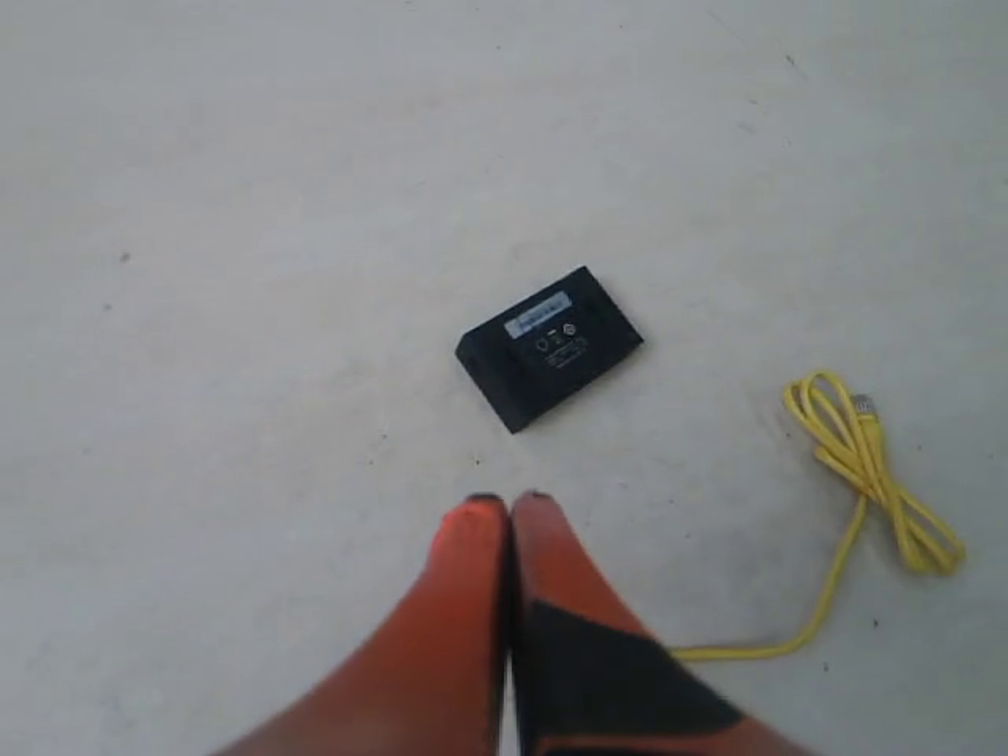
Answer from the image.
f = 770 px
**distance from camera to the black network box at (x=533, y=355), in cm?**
38.4 centimetres.

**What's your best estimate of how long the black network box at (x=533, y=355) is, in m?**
0.084 metres.

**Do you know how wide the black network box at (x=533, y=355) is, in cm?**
5.4 centimetres.

